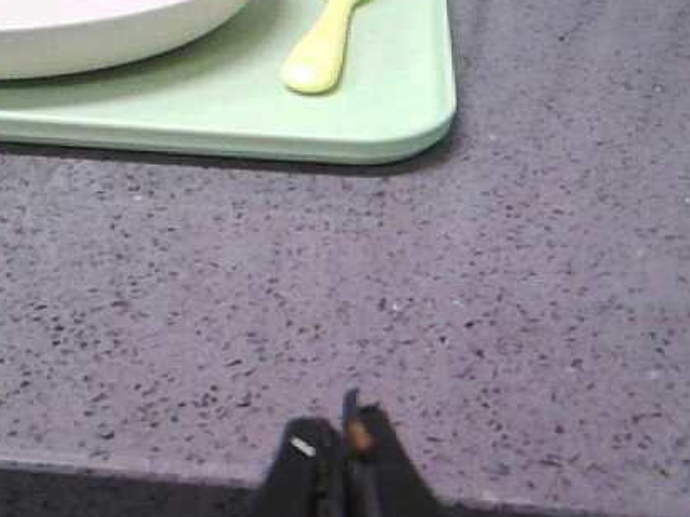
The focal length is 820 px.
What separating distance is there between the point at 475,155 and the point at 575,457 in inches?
5.34

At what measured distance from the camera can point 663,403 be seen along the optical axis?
196 mm

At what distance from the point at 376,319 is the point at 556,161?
0.110 m

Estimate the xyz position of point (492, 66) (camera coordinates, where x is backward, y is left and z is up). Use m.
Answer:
(-0.357, -0.063, 0.083)

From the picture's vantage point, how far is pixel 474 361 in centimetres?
20.6

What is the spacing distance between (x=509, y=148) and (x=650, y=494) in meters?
0.151

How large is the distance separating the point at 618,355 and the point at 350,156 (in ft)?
0.359

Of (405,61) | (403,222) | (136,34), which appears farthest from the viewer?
(405,61)

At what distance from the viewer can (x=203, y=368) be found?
0.655 ft

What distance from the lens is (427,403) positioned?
193 mm

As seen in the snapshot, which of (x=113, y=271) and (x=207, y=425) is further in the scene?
(x=113, y=271)

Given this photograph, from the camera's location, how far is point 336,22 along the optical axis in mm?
375

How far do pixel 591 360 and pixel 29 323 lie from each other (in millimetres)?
142

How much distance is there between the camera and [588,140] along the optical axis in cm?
30.4

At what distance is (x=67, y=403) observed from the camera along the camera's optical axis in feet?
0.619

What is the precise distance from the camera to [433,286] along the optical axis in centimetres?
23.0

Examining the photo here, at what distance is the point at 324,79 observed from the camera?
0.324 m

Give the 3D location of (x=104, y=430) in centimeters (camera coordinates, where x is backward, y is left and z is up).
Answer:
(-18.3, 5.3, -3.8)

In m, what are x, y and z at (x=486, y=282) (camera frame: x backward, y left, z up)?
(-0.232, -0.039, -0.007)

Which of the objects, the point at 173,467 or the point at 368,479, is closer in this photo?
the point at 368,479

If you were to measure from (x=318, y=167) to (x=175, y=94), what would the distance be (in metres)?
0.076

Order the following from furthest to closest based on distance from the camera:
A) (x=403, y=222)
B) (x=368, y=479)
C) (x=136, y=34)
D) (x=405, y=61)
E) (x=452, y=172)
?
(x=405, y=61)
(x=136, y=34)
(x=452, y=172)
(x=403, y=222)
(x=368, y=479)

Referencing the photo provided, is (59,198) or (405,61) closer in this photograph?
(59,198)
